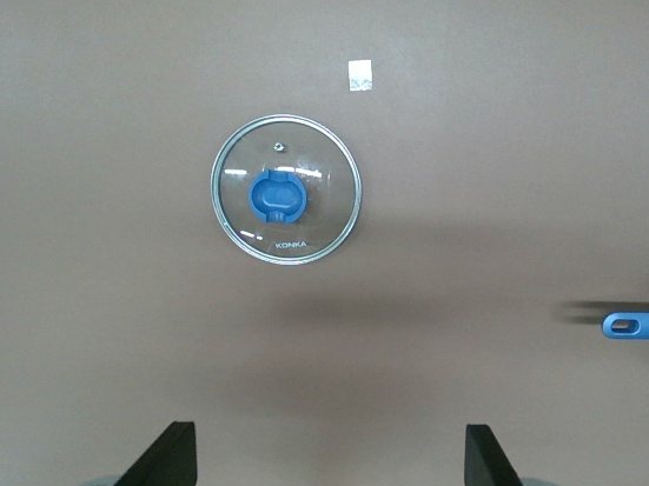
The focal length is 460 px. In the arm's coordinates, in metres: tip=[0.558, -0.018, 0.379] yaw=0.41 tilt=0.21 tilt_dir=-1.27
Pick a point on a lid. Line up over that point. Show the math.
Lid: pixel (285, 179)
Going straight down, the gripper lands at: (360, 216)
Offset right in the picture ≈ -0.078 m
Offset up in the picture ≈ 0.049 m
Picture right, in the arm's axes = (cos(yaw), sin(yaw)) = (cos(0.41), sin(0.41)) = (0.917, 0.399)
Picture up, in the arm's axes = (-sin(yaw), cos(yaw)) = (-0.399, 0.917)
Move = offset right × picture right + offset up × picture up = -0.078 × (0.917, 0.399) + 0.049 × (-0.399, 0.917) = (-0.091, 0.014) m
New position = tip + move = (0.558, -0.018) + (-0.091, 0.014) = (0.467, -0.004) m
Distance to move = √((-0.091)² + 0.014²) = 0.092 m
Lined up already (within 0.02 m)? 0.092 ≥ 0.02, so no
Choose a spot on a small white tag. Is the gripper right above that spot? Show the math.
Small white tag: pixel (359, 70)
Going straight down, the gripper lands at: (360, 216)
Offset right in the picture ≈ 0.003 m
Offset up in the picture ≈ 0.160 m
Picture right, in the arm's axes = (cos(yaw), sin(yaw)) = (cos(0.41), sin(0.41)) = (0.917, 0.399)
Picture up, in the arm's axes = (-sin(yaw), cos(yaw)) = (-0.399, 0.917)
Move = offset right × picture right + offset up × picture up = 0.003 × (0.917, 0.399) + 0.160 × (-0.399, 0.917) = (-0.061, 0.148) m
New position = tip + move = (0.558, -0.018) + (-0.061, 0.148) = (0.497, 0.130) m
Distance to move = √((-0.061)² + 0.148²) = 0.160 m
Lined up (within 0.02 m)? 0.160 ≥ 0.02, so no
